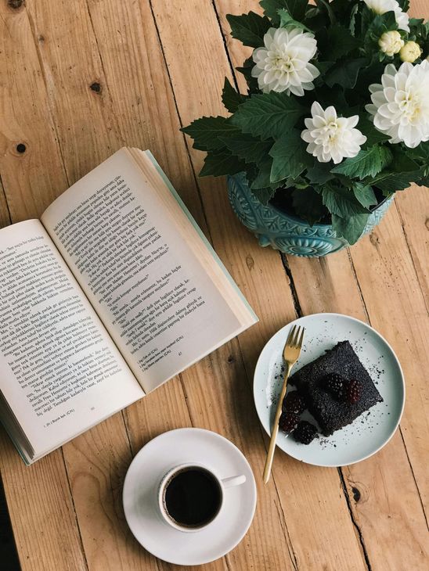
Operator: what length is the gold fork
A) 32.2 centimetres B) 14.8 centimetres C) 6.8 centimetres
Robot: B
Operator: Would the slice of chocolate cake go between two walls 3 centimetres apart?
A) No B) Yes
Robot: A
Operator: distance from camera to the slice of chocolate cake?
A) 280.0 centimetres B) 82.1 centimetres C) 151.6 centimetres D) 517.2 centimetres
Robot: B
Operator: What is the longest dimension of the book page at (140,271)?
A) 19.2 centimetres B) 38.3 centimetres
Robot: A
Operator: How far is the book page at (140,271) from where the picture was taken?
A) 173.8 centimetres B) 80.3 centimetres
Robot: B
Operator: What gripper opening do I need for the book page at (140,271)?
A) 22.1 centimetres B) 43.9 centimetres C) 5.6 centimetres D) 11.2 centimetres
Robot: D
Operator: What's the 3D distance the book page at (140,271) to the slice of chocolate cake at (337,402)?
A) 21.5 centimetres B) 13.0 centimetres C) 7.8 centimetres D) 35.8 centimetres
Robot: A
